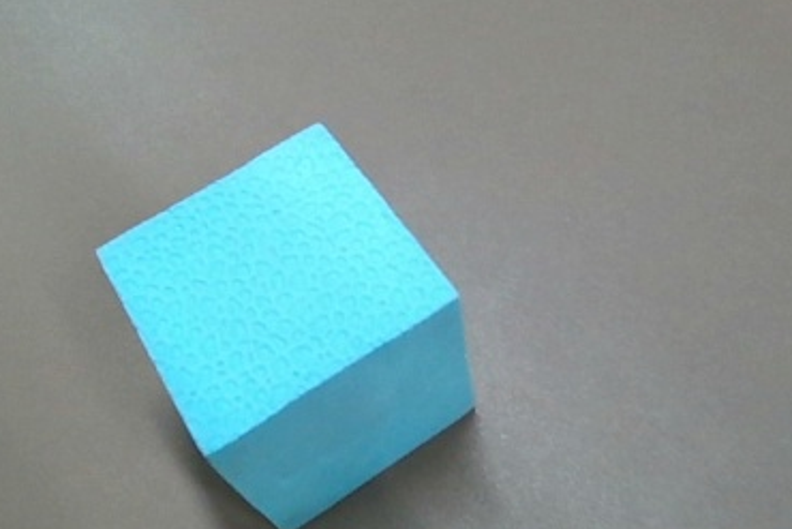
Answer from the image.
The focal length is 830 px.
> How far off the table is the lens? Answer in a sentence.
The lens's height over the table is 8.3 inches.
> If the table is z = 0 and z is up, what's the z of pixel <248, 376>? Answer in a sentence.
Relative to the table, the height of pixel <248, 376> is 2.5 inches.
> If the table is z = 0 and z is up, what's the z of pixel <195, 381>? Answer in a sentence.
Pixel <195, 381> is 2.5 inches above the table.
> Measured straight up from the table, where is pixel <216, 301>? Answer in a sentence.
Relative to the table, the height of pixel <216, 301> is 2.4 inches.
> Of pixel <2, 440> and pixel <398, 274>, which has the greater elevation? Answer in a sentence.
Of pixel <2, 440> and pixel <398, 274>, pixel <398, 274> is higher.
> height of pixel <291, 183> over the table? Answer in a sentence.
Measured up from the table, pixel <291, 183> is at 2.4 inches.
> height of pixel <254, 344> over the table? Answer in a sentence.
Relative to the table, the height of pixel <254, 344> is 2.4 inches.
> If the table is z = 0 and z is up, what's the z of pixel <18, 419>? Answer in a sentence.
Measured up from the table, pixel <18, 419> is at 0.0 inches.
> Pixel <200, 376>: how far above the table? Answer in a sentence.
Pixel <200, 376> is 2.5 inches above the table.
